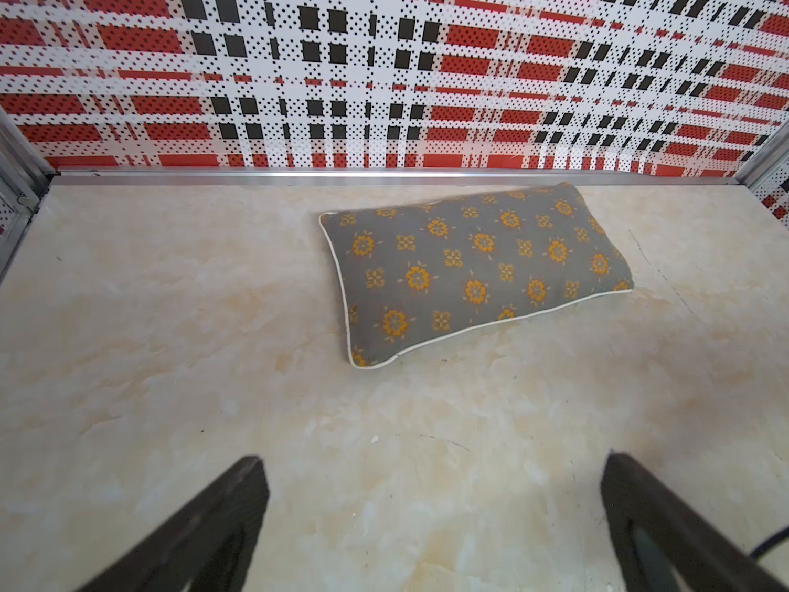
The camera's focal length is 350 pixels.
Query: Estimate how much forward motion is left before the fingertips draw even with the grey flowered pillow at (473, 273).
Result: Around 270 mm to go.
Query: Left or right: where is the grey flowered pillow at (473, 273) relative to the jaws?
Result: Right!
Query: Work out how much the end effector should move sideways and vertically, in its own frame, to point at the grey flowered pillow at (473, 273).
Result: Shift 43 mm to the right and 80 mm down.
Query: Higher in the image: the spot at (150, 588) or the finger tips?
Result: In the image, the finger tips appear higher than the spot at (150, 588).
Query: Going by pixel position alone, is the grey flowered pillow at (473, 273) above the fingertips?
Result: Yes.
